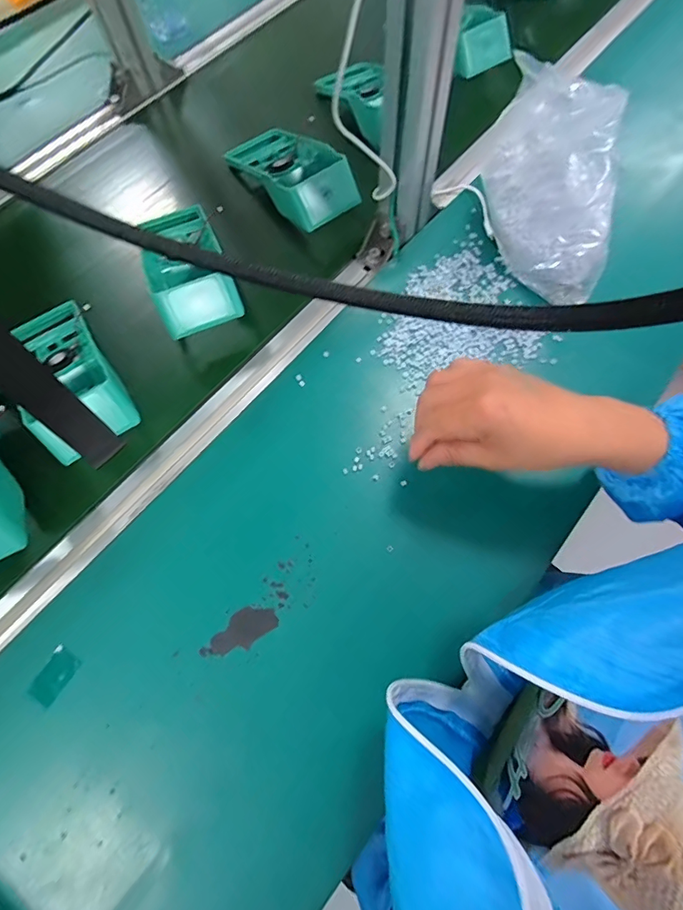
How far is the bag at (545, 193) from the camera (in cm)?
42.4
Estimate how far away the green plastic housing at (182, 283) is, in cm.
47.0
